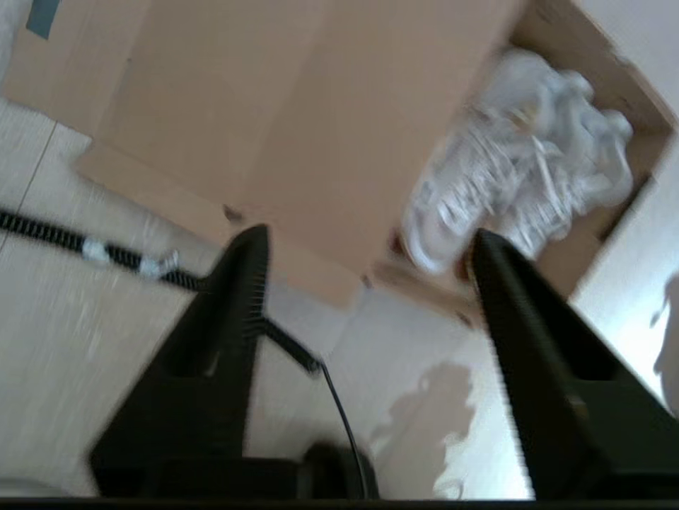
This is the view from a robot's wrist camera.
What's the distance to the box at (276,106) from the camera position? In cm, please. That's 48.3 cm.
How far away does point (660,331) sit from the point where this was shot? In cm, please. 91.2 cm.
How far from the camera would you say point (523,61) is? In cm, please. 52.7 cm.
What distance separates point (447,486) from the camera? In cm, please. Depth: 84.0 cm.
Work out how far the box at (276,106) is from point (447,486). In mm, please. Approximately 733 mm.
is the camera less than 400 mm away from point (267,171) No.
